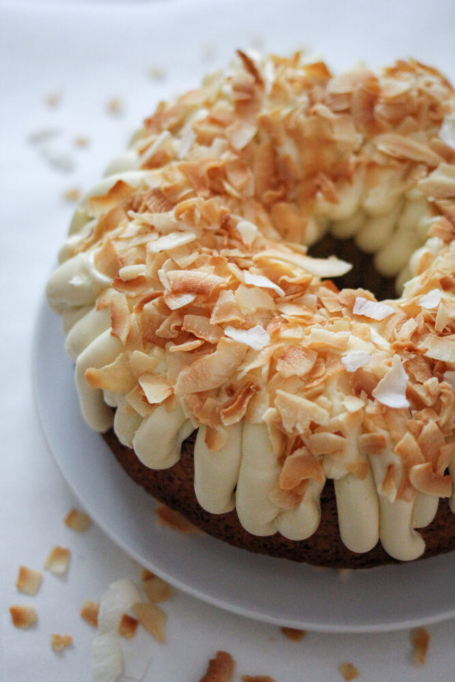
Say which is nearer to the lens: the point at (414, 340) or the point at (351, 207). The point at (414, 340).
Depth estimate for the white coconut flake at (393, 386), please. No need to be exact. ~50 centimetres.
Depth to the point at (2, 512), please. No need to be exact. ~60 centimetres.
From the camera, how far is the point at (408, 472)? No need to be exact. ~49 centimetres.
What distance is there between the point at (351, 207) and the white coconut flake at (393, 386)? No need to be exact. ~14 centimetres.
How far is it from the point at (414, 340) over to the point at (2, 512)? No need to be exact. ~22 centimetres.
